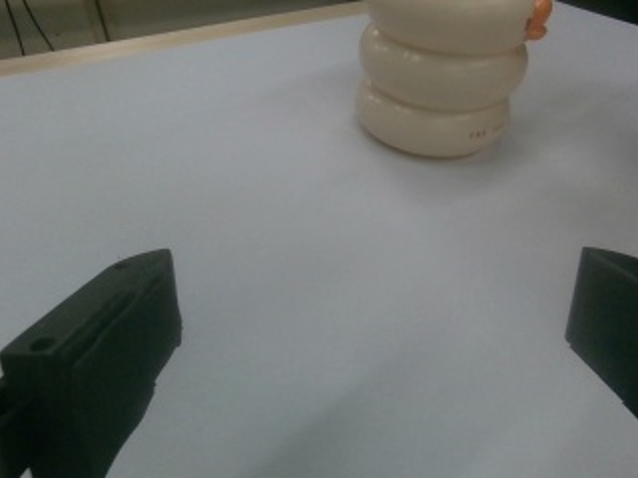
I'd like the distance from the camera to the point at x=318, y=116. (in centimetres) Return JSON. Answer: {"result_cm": 30.6}
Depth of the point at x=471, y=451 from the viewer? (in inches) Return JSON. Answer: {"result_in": 5.7}
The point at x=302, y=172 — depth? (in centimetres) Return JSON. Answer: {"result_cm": 25.8}
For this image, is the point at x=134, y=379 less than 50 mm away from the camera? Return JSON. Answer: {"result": false}
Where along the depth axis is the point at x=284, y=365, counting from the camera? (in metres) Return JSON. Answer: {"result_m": 0.167}
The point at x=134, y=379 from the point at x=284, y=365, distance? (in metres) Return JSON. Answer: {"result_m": 0.098}
